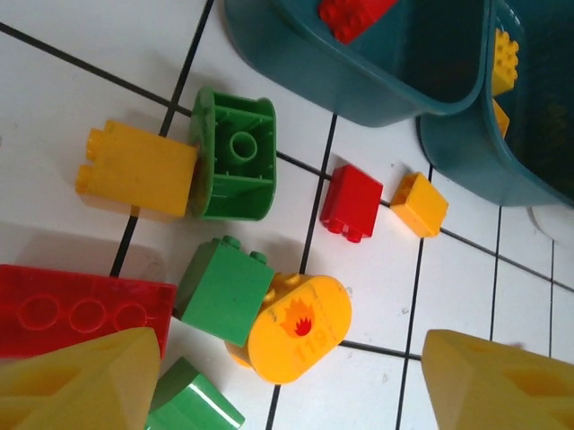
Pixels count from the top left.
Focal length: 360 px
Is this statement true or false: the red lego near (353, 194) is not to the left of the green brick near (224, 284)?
True.
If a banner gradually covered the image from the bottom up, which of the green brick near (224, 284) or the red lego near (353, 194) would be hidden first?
The green brick.
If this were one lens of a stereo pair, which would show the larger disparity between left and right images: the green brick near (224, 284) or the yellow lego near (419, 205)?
The green brick.
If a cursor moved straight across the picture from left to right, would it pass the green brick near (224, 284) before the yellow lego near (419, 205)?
Yes.
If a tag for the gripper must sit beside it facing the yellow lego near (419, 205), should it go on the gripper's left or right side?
Right.
